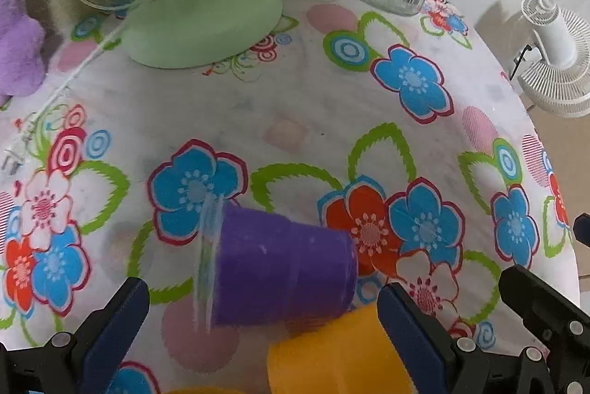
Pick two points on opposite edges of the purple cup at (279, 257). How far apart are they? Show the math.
True span ≈ 5.6 cm
Edge pixels: (271, 323), (284, 217)
Apparent span = sqrt((284 - 271)^2 + (323 - 217)^2) = 107 px
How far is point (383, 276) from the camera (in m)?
0.183
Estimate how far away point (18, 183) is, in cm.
20.9
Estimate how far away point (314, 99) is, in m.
0.222
